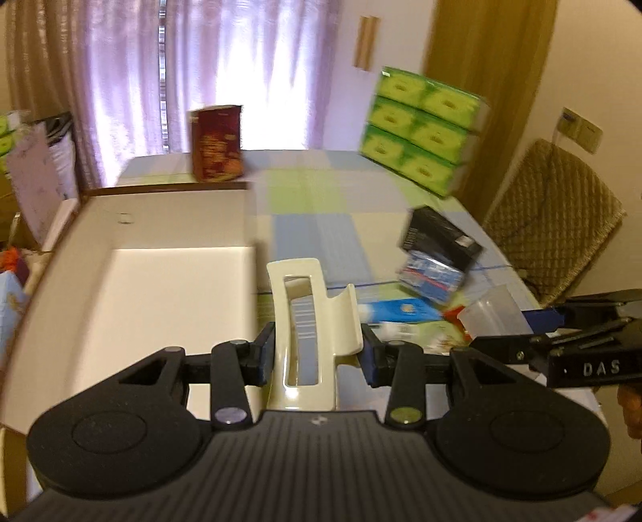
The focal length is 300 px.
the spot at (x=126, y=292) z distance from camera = 0.340m
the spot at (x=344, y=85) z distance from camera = 1.099m
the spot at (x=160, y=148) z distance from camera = 1.292m
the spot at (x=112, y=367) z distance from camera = 0.262m
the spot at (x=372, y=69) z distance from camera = 0.846m
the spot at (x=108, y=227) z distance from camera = 0.360m
